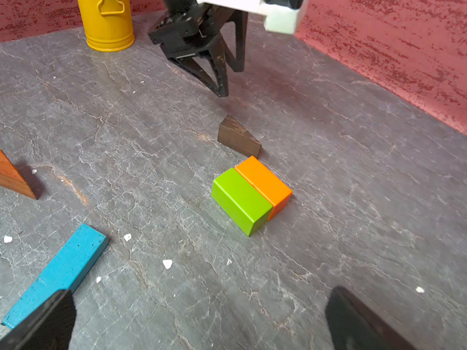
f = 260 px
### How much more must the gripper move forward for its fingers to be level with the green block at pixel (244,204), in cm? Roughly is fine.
16 centimetres

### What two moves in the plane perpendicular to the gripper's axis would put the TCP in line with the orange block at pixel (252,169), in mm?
59 millimetres to the right / 54 millimetres down

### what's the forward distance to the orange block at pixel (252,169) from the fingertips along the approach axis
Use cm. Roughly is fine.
19 centimetres

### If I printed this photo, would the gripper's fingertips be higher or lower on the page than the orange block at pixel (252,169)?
lower

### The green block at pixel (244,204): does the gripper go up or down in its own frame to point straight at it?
down

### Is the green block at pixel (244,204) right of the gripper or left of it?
right

